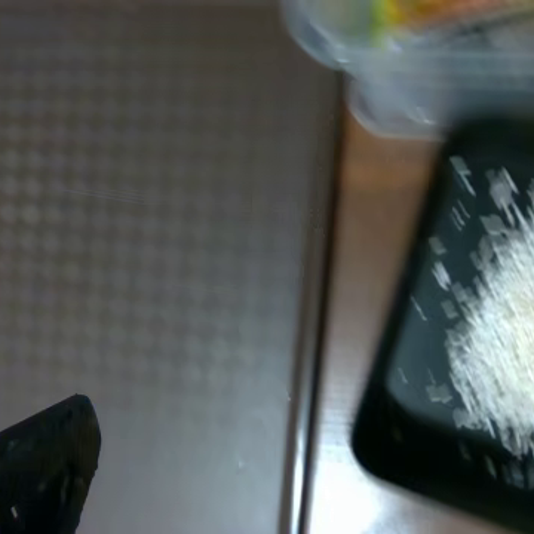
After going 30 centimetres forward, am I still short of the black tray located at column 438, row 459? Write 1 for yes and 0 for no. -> 0
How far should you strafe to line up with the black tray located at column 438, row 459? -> 60 millimetres to the right
